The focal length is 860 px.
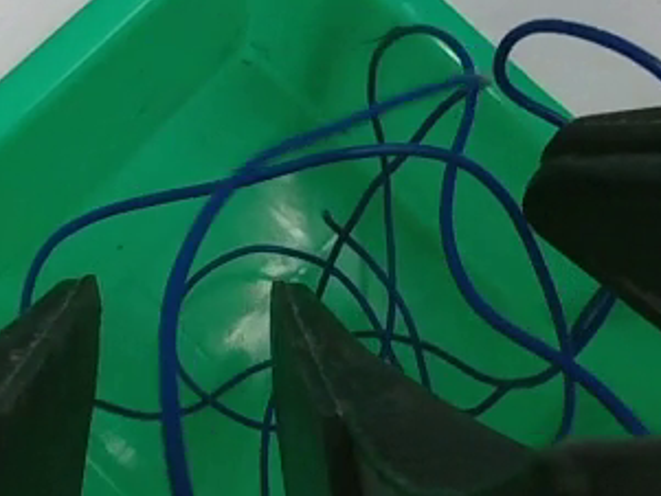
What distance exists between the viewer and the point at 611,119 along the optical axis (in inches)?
5.10

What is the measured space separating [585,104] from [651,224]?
0.493ft

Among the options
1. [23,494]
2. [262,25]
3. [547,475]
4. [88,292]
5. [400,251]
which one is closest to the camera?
[547,475]

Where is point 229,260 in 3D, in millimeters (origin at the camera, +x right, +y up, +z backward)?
(-28, -3, -234)

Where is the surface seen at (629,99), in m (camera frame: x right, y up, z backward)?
(0.086, 0.043, -0.259)

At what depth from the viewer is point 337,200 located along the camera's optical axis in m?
0.241

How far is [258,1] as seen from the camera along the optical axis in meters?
0.209

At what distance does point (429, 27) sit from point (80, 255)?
11.4 centimetres

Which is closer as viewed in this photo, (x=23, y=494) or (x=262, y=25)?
(x=23, y=494)

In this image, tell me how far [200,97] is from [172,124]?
11 millimetres

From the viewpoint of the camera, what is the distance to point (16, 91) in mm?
158

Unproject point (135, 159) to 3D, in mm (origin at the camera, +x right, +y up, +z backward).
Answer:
(-53, 24, -228)

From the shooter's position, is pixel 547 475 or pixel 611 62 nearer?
pixel 547 475

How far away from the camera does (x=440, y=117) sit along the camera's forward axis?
187 mm

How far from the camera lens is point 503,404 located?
0.237 meters

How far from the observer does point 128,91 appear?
18.9cm

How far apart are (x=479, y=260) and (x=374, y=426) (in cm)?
14.9

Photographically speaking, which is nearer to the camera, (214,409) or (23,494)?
(23,494)

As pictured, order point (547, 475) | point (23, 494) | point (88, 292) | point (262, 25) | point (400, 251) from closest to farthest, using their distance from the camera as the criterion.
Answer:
1. point (547, 475)
2. point (23, 494)
3. point (88, 292)
4. point (262, 25)
5. point (400, 251)

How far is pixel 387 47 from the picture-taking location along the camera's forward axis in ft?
0.598

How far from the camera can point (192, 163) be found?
0.236 meters

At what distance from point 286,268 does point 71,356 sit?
12.2 centimetres

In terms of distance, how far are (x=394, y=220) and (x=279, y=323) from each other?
0.370 ft
